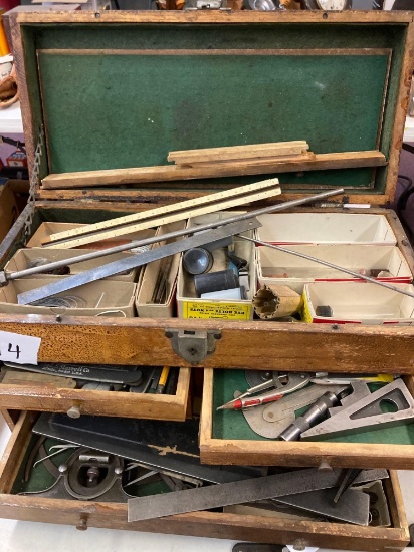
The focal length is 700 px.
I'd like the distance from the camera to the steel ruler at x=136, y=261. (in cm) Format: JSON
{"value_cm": 80.8}
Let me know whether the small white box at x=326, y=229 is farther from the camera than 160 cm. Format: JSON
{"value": false}
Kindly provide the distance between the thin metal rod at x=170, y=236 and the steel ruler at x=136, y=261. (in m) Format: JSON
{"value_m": 0.051}
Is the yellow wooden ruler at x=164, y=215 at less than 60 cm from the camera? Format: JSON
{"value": false}
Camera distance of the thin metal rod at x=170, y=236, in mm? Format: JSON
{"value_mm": 822}
